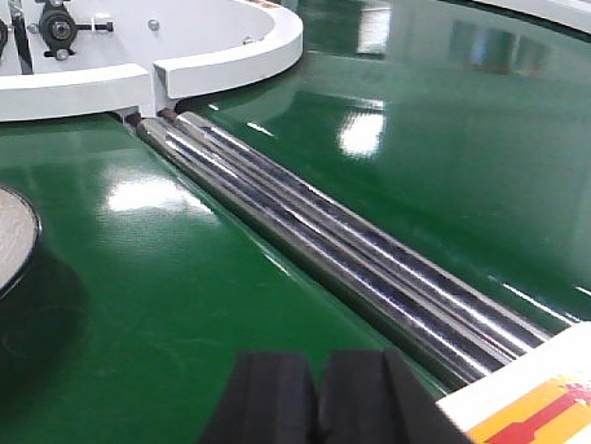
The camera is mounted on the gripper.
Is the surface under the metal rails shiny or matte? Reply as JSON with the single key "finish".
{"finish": "shiny"}
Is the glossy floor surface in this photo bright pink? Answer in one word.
No
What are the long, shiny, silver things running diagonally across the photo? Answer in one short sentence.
They are parallel polished metal rods or rails.
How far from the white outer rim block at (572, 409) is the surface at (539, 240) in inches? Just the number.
10.0
